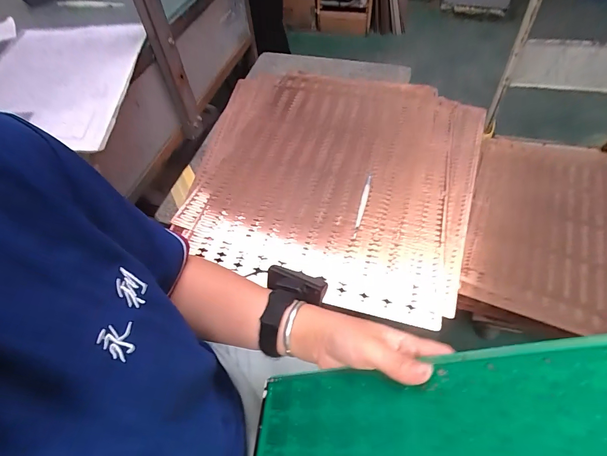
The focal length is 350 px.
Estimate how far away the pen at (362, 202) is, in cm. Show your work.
Edges: (370, 174), (354, 238)
True size parallel to the image plane ≈ 11.3 cm
Apparent size = √((370 - 354)² + (238 - 174)²) = 66 px
Depth = focal length · true size / apparent size = 350 · 11.3 / 66 = 59.9 cm
